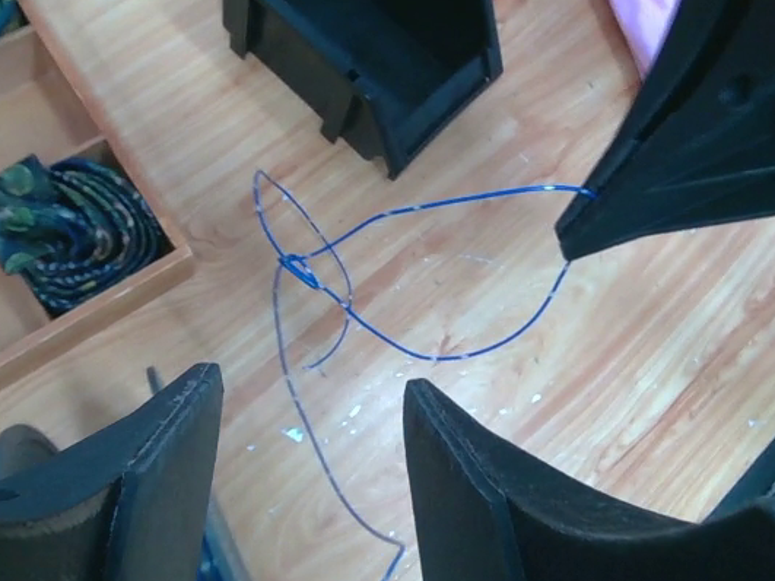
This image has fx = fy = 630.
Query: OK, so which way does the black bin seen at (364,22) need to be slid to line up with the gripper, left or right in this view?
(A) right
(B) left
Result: B
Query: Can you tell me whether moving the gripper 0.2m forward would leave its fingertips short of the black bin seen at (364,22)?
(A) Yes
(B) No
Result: A
